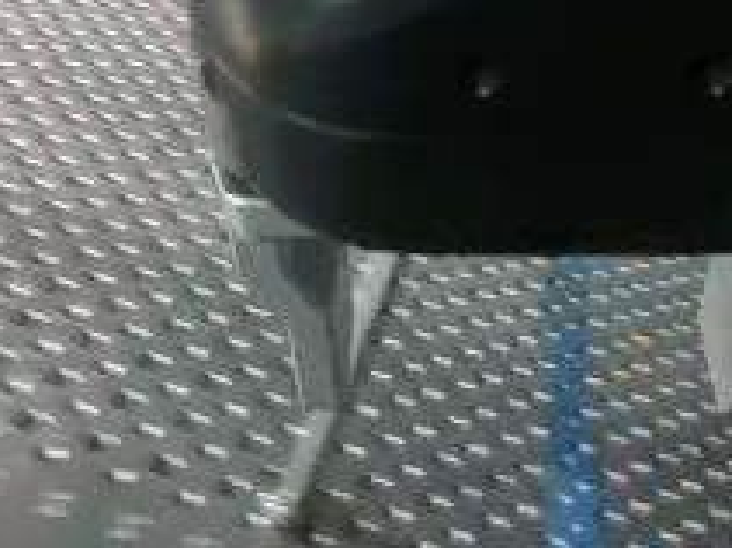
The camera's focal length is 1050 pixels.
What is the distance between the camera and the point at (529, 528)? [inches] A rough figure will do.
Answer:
13 in
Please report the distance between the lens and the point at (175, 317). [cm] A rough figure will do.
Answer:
36 cm
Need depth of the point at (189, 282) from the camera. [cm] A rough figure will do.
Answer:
38 cm
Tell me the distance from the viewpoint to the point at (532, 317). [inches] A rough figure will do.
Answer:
17 in
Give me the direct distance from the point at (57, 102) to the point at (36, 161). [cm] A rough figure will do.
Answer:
5 cm
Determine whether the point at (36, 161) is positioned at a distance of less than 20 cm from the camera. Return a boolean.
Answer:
false
